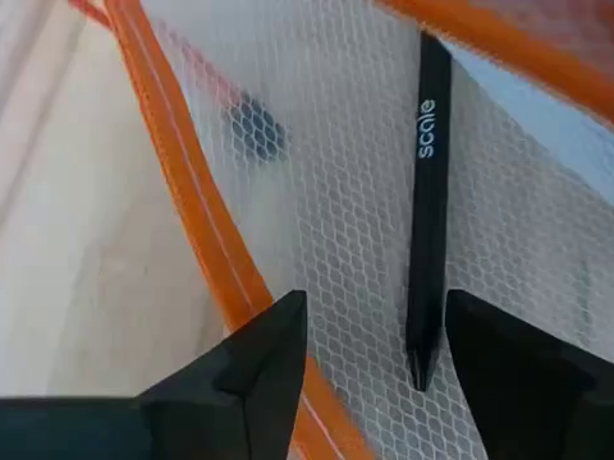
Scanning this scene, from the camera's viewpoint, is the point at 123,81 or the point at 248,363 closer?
the point at 248,363

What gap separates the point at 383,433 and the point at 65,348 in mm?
92

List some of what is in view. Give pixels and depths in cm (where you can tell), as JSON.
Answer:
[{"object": "black pen", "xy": [426, 206], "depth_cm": 12.0}, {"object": "white mesh pouch", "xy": [347, 192]}]

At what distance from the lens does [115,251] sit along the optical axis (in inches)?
4.99

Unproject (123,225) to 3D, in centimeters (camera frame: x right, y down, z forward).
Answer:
(-5.5, -0.1, 12.8)

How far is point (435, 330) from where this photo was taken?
0.115 m

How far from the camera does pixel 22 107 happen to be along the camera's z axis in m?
0.137

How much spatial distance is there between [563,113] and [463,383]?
8.4 centimetres

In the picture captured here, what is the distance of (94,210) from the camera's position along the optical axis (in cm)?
12.9

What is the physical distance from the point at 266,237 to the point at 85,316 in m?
0.056

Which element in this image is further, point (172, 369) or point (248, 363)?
point (172, 369)

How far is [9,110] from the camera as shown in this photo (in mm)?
137

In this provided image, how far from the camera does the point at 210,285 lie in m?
0.116

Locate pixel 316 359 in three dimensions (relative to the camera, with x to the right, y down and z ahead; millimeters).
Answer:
(3, 37, 117)

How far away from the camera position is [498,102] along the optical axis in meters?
0.129

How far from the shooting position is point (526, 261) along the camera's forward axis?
0.395 feet

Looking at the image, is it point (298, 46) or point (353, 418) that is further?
point (298, 46)

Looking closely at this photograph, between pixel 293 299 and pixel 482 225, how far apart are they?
6.4cm
